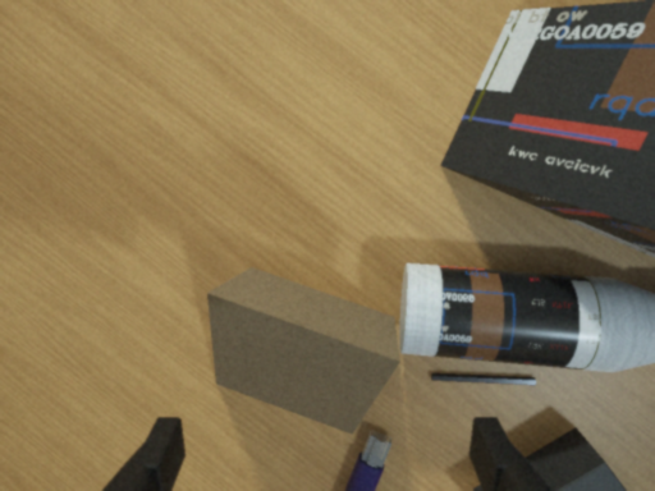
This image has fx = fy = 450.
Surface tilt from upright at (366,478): 89°
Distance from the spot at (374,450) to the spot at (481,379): 6.8 centimeters
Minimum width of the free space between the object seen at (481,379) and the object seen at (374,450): 3.9 centimeters
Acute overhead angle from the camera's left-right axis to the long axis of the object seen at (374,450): 70°
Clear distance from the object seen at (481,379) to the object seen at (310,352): 2.8 centimeters
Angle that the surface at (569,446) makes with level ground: 90°
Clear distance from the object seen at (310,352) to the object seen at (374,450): 0.8 centimeters
